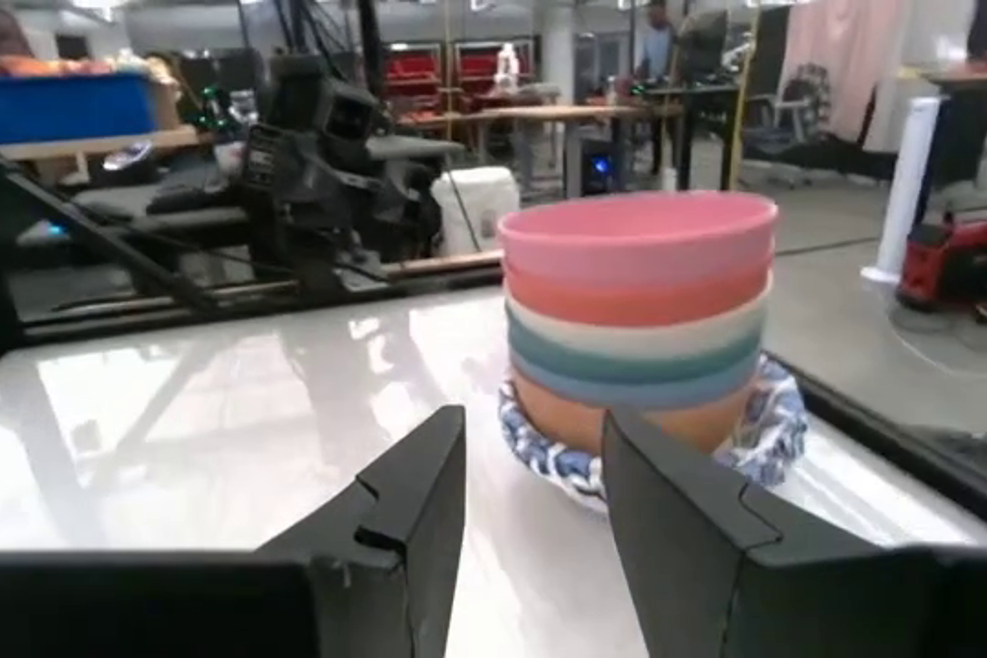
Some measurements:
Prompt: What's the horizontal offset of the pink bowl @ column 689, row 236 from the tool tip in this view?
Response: Right by 3.3in

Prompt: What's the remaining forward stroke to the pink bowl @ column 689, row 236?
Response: 6.4in

